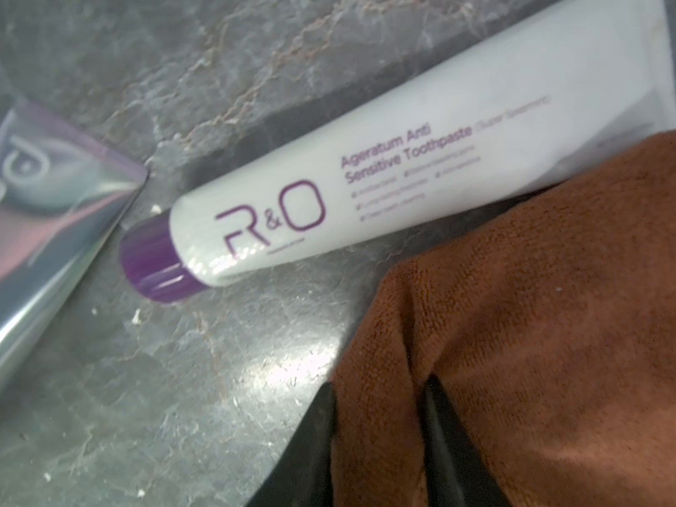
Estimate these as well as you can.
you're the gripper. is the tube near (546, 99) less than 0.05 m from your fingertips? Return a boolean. False
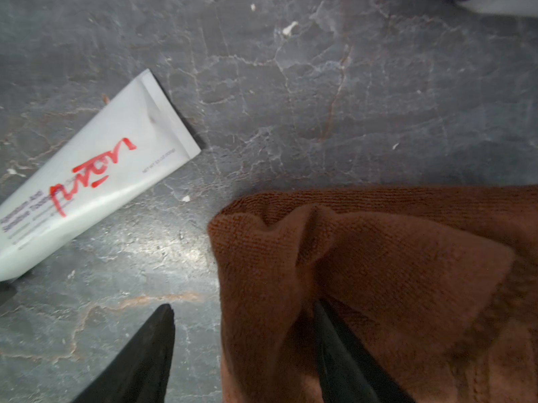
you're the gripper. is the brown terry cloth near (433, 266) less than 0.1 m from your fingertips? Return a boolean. True
